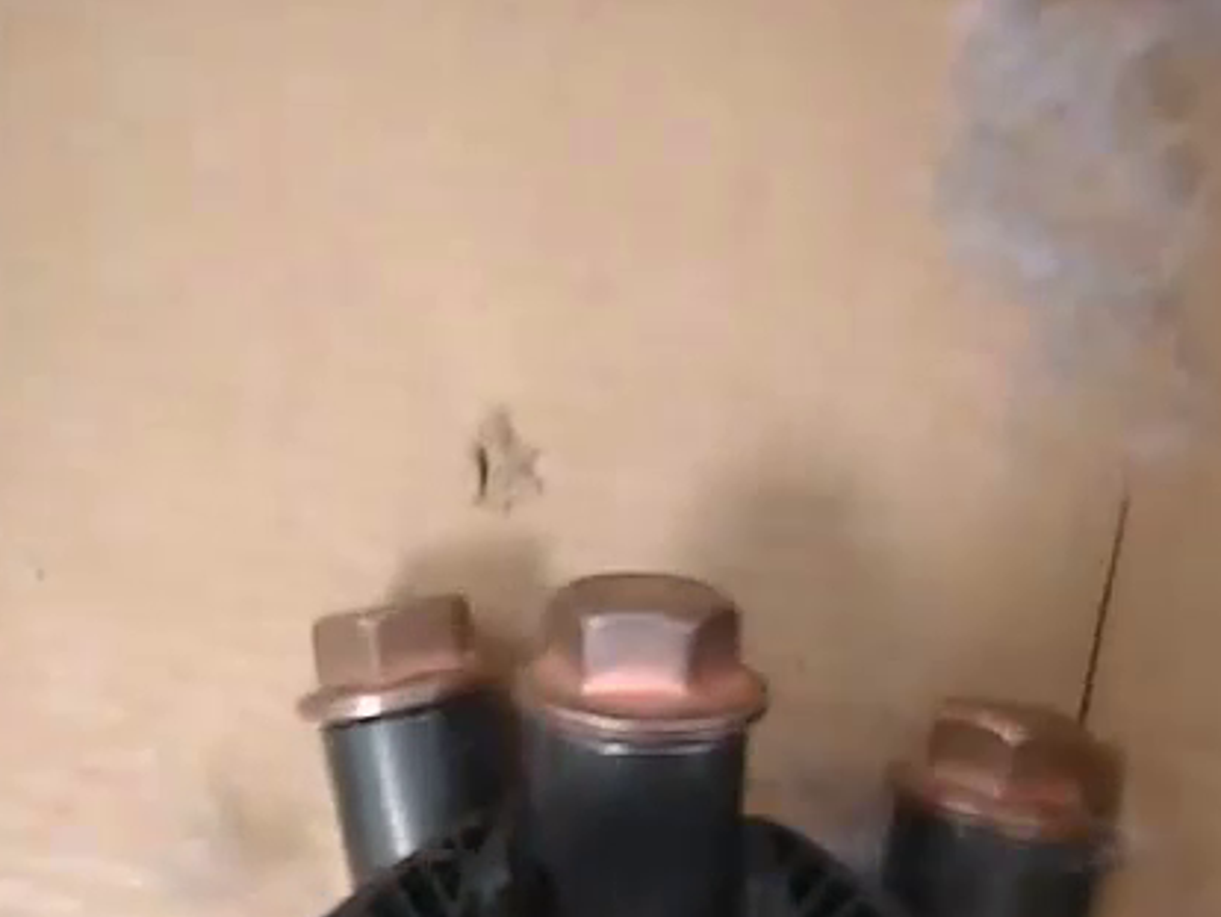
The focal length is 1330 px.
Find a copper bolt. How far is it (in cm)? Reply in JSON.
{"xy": [1013, 768], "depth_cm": 14.2}
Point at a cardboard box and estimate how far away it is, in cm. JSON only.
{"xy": [154, 255], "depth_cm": 16.3}
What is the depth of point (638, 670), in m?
0.12
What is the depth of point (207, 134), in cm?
16.3
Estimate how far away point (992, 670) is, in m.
0.17
